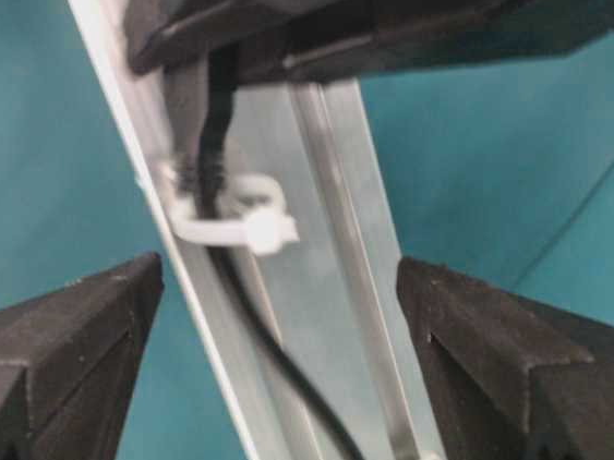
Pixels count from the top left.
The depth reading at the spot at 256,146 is 19.0 cm.
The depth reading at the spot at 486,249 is 24.7 cm.
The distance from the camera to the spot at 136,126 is 17.2 cm.
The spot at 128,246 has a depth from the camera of 20.6 cm.
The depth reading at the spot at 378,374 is 22.7 cm.
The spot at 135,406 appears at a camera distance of 22.1 cm.
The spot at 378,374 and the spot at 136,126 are 11.1 cm apart.
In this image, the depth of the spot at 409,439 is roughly 23.9 cm.
